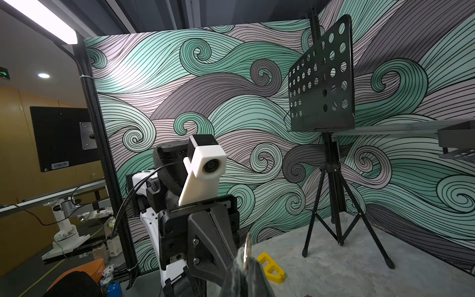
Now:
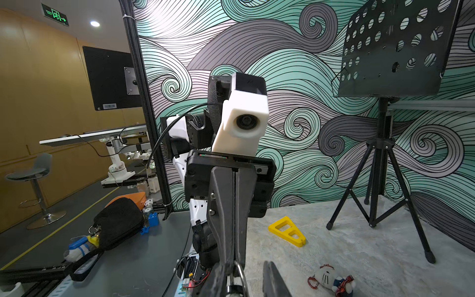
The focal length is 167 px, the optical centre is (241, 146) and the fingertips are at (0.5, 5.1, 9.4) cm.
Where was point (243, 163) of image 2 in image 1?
[211, 204]
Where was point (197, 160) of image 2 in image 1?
[172, 215]
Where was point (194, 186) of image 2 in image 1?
[171, 245]
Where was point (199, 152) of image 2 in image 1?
[170, 209]
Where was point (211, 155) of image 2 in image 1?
[181, 208]
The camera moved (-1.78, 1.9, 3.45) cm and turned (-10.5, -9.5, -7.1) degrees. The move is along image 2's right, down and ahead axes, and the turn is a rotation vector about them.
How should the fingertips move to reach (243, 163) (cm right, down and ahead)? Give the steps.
Match in image 1: (211, 204)
Lens distortion: small, but non-square pixels can throw off triangulation
Depth ≈ 17.1 cm
Right of the camera = (x - centre x) · depth / focal length = (243 - 241) · 17.1 / 167 = 0.2 cm
Down from the camera = (y - centre y) · depth / focal length = (163 - 146) · 17.1 / 167 = 1.7 cm
Offset = (right, down, depth) - fingertips = (0.2, 1.7, 17.1) - (0.5, 5.1, 9.4) = (-0.3, -3.4, 7.7) cm
If I closed now, would that point be between the fingertips? no
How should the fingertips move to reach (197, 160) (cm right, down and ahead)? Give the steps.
Match in image 1: (172, 215)
Lens distortion: small, but non-square pixels can throw off triangulation
Depth ≈ 17.1 cm
Right of the camera = (x - centre x) · depth / focal length = (197 - 241) · 17.1 / 167 = -4.5 cm
Down from the camera = (y - centre y) · depth / focal length = (160 - 146) · 17.1 / 167 = 1.4 cm
Offset = (right, down, depth) - fingertips = (-4.5, 1.4, 17.1) - (0.5, 5.1, 9.4) = (-5.0, -3.7, 7.7) cm
If I closed now, would that point be between the fingertips? no
